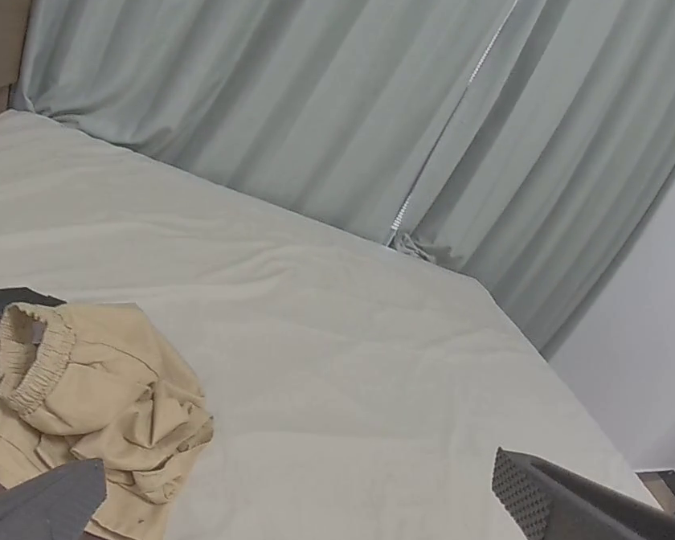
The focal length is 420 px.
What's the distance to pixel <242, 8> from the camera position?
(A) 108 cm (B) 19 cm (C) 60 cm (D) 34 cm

A

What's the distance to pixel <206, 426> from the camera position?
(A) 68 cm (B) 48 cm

B

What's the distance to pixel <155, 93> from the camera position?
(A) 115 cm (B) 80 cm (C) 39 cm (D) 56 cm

A

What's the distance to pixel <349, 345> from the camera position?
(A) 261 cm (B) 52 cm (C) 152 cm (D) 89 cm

D

